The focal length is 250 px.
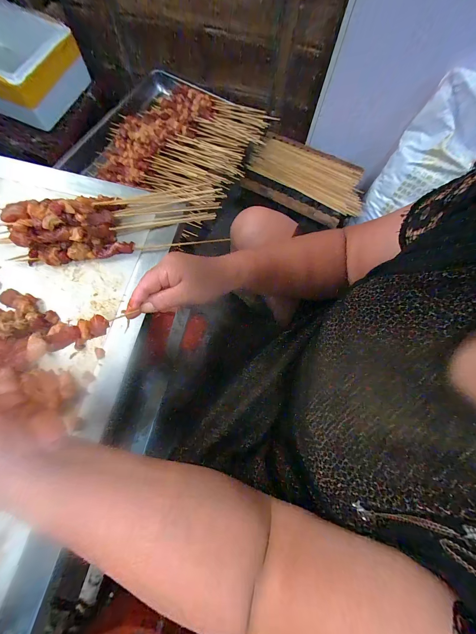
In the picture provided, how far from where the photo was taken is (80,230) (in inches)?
12.58

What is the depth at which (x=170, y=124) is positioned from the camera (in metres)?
0.58

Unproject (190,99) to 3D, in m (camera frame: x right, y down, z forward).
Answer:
(-0.120, -0.550, 0.623)

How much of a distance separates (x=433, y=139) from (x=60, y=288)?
0.85m

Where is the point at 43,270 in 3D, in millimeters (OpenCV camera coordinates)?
(-270, -64, 341)

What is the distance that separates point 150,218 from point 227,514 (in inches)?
14.19

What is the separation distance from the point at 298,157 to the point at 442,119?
33.7 centimetres

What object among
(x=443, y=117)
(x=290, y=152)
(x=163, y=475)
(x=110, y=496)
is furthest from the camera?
(x=290, y=152)

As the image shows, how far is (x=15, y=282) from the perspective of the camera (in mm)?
336

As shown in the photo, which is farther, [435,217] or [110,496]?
[435,217]

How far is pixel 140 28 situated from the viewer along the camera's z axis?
2.167 ft

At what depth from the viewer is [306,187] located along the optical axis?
0.73m

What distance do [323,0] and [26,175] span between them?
49.1cm

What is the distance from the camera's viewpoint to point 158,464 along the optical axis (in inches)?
9.05

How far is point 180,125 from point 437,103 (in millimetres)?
589

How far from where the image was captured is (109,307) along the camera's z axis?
0.33 meters

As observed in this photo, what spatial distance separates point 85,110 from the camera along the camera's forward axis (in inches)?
29.38

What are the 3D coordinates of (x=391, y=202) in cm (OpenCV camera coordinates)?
(44.5, -33.3, 71.4)

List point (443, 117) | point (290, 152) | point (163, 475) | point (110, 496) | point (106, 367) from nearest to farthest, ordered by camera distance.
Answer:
point (110, 496)
point (163, 475)
point (106, 367)
point (443, 117)
point (290, 152)

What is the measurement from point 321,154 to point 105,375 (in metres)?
0.82

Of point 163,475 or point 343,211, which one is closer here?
point 163,475

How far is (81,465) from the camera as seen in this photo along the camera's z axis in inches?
7.76
